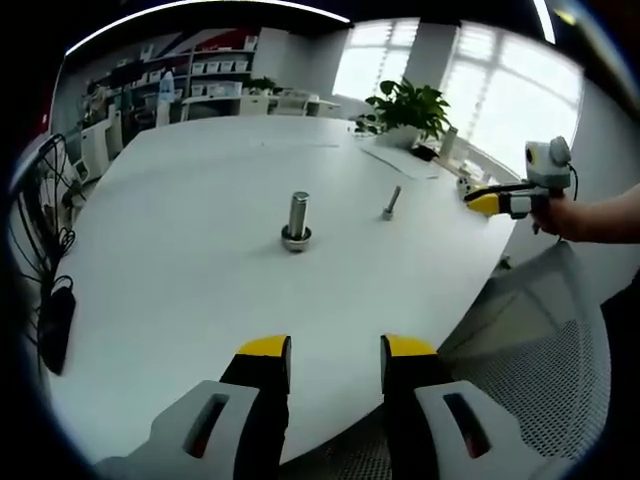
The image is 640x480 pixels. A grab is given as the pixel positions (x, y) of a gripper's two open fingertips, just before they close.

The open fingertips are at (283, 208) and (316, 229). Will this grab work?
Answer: Yes

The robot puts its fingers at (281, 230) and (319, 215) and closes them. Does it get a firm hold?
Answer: Yes

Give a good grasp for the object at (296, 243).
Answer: [[280, 218], [314, 221]]

